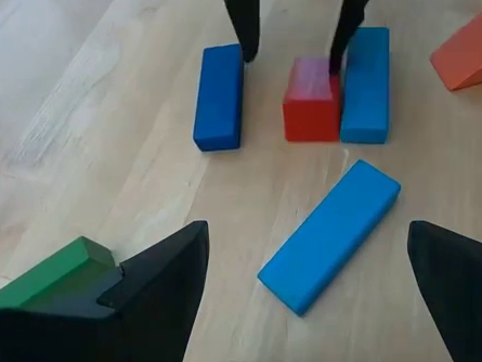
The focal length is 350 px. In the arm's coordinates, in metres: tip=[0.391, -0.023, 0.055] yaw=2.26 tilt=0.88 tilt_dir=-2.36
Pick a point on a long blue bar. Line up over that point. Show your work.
Long blue bar: pixel (329, 235)
Going straight down, the gripper lands at: (309, 281)
Error right in the image ≈ 0.010 m
Error up in the image ≈ 0.020 m
Image right, in the arm's axes = (cos(yaw), sin(yaw)) = (cos(2.26), sin(2.26)) = (-0.636, 0.772)
Image up, in the arm's axes = (-sin(yaw), cos(yaw)) = (-0.772, -0.636)
Move = error right * image right + error up * image up = 0.010 * (-0.636, 0.772) + 0.020 * (-0.772, -0.636) = (-0.022, -0.005) m
Target = tip + move = (0.391, -0.023) + (-0.022, -0.005) = (0.369, -0.028) m
Distance to move = sqrt((-0.022)^2 + (-0.005)^2) = 0.023 m
Lined up already (within 0.02 m)? 0.023 >= 0.02, so no
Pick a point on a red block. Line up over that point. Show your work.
Red block: pixel (312, 98)
Going straight down, the gripper lands at: (309, 281)
Error right in the image ≈ 0.007 m
Error up in the image ≈ 0.090 m
Image right, in the arm's axes = (cos(yaw), sin(yaw)) = (cos(2.26), sin(2.26)) = (-0.636, 0.772)
Image up, in the arm's axes = (-sin(yaw), cos(yaw)) = (-0.772, -0.636)
Move = error right * image right + error up * image up = 0.007 * (-0.636, 0.772) + 0.090 * (-0.772, -0.636) = (-0.074, -0.052) m
Target = tip + move = (0.391, -0.023) + (-0.074, -0.052) = (0.317, -0.075) m
Distance to move = sqrt((-0.074)^2 + (-0.052)^2) = 0.090 m
Lined up already (within 0.02 m)? 0.090 >= 0.02, so no
